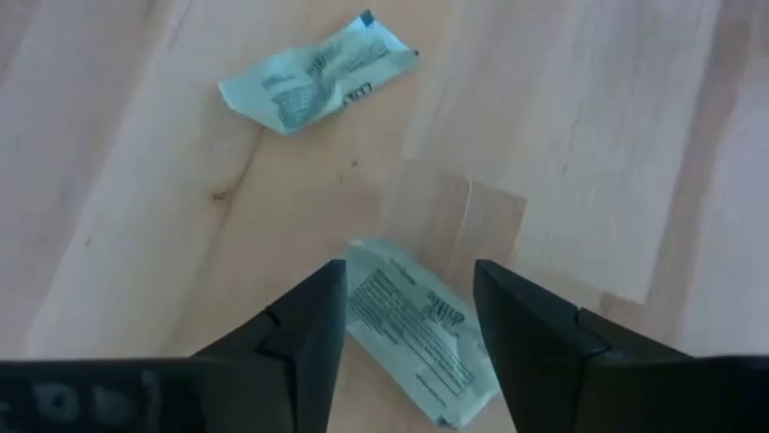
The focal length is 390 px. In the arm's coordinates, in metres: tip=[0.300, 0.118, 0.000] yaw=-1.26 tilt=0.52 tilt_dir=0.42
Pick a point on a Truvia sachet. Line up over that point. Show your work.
Truvia sachet: at (419, 334)
Spot straight below the gripper: (417, 281)
Gap right in the image ≈ 0.000 m
Gap up in the image ≈ -0.016 m
Image right, in the arm's axes = (cos(yaw), sin(yaw)) = (cos(-1.26), sin(-1.26)) = (0.306, -0.952)
Image up, in the arm's axes = (-sin(yaw), cos(yaw)) = (0.952, 0.306)
Move = gap right * image right + gap up * image up = 0.000 * (0.306, -0.952) + (-0.016) * (0.952, 0.306) = (-0.015, -0.005) m
New position = tip + move = (0.300, 0.118) + (-0.015, -0.005) = (0.285, 0.113) m
Distance to move = sqrt((-0.015)^2 + (-0.005)^2) = 0.016 m
Lined up already (within 0.02 m)? 0.016 < 0.02, so yes
